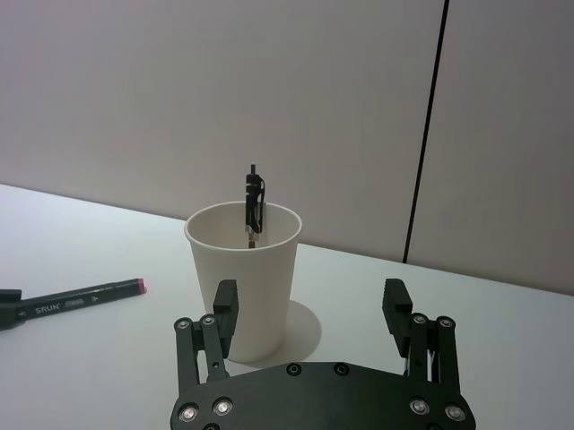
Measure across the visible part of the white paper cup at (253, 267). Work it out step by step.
Real span ≈ 12.7 cm
Opposite edges: (236, 202), (275, 348)
Apparent span = sqrt((275 - 236)^2 + (348 - 202)^2) = 151 px
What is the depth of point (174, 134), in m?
0.49
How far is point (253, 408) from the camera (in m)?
0.10
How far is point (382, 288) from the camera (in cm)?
38.8
